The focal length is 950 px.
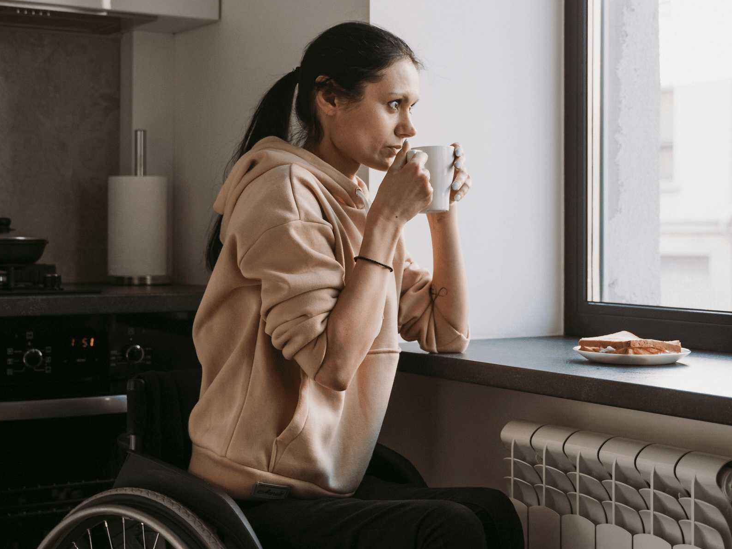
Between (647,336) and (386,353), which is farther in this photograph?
(647,336)

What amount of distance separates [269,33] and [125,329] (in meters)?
0.75

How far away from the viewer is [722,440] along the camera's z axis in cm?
144

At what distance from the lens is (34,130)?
2.55 metres

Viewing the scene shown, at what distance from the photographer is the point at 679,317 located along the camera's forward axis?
185 centimetres

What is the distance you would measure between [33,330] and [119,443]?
546 millimetres

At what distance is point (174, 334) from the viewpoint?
6.94ft

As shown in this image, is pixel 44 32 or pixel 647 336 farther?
pixel 44 32

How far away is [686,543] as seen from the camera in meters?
1.33

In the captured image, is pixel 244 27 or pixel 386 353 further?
pixel 244 27

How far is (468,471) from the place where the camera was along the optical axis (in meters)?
1.97

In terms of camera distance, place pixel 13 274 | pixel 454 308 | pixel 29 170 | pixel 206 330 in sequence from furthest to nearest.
pixel 29 170
pixel 13 274
pixel 454 308
pixel 206 330

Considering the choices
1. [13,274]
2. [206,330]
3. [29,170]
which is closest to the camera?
[206,330]

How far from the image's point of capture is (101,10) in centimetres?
231

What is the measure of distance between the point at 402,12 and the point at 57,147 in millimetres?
1162

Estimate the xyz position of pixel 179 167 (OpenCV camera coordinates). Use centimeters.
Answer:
(-51, -29, 261)

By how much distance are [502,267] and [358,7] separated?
613mm

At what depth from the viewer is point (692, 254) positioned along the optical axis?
1.86 m

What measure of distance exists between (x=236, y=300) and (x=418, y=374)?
1.56 feet

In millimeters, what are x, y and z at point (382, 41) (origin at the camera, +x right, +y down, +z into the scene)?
(27, -375, 1540)

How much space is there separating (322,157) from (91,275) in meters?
1.25

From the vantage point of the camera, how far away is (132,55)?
102 inches

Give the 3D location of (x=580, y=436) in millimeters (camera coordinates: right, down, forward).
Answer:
(347, 262, 1537)
